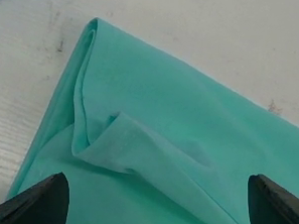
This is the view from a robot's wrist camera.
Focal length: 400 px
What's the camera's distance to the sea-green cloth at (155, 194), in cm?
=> About 28.5 cm.
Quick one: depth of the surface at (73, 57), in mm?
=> About 276 mm.
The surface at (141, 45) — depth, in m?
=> About 0.300 m.
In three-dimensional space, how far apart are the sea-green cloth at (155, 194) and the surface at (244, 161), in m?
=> About 0.087 m.
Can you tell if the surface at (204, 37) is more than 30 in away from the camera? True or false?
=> False.
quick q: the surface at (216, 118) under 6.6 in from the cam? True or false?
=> False.
